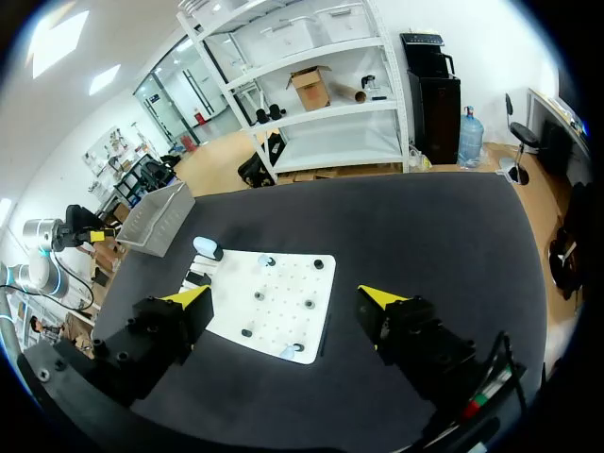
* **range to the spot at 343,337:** 21.2 centimetres
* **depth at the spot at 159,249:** 45.6 centimetres
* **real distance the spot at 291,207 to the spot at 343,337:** 26.4 centimetres
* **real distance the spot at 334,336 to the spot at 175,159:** 440.5 centimetres
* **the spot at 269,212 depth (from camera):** 41.3 centimetres
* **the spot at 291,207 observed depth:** 40.1 centimetres
